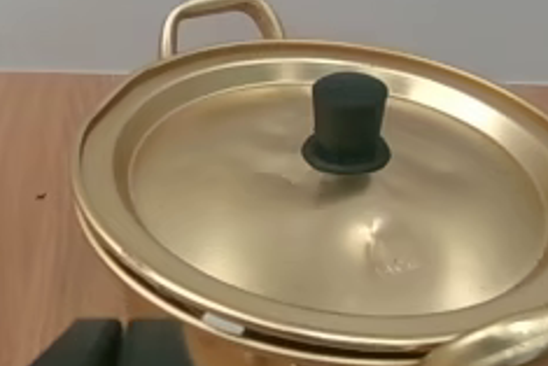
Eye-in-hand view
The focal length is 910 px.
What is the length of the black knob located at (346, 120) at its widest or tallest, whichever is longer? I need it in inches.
Around 1.3 in long.
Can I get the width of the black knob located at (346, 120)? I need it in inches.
0.8 in or so.
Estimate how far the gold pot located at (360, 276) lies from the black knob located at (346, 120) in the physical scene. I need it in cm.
Approximately 5.1 cm.
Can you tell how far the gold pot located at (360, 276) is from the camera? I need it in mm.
Close to 247 mm.
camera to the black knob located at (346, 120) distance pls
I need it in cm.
Estimated at 27.5 cm.
